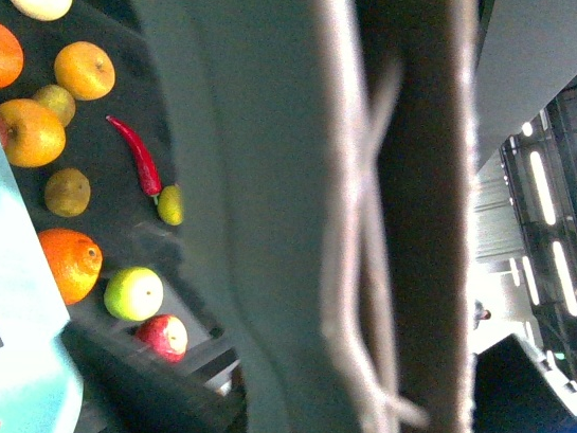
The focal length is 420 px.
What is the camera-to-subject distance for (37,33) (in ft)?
1.96

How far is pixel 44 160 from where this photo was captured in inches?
19.75

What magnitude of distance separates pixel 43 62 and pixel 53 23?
80 millimetres

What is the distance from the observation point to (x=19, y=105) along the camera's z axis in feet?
1.57

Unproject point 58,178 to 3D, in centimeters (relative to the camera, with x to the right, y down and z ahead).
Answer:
(-29.9, -5.0, 53.8)

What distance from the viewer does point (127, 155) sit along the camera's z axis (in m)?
0.70

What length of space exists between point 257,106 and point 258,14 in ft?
0.04

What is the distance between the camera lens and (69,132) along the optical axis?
0.60 m

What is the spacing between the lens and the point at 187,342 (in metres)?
0.73

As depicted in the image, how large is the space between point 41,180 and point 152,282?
0.20 meters

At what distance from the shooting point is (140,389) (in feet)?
0.38

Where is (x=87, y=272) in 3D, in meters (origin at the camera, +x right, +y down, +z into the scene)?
(-0.239, 0.067, 0.489)

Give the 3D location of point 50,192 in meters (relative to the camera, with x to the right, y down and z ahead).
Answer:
(-0.308, -0.031, 0.533)

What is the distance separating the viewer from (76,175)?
55.6 cm

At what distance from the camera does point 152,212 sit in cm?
72.6
